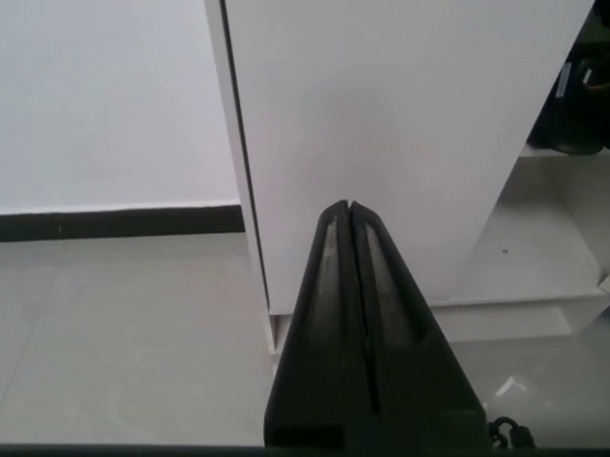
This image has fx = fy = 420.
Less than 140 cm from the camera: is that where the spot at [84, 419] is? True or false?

true

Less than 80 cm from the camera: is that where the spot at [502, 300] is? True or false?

true

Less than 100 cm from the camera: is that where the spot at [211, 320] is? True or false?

true

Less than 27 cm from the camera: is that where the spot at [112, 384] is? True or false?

false

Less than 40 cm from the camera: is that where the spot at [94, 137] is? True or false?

false

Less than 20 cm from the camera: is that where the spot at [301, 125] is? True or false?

false

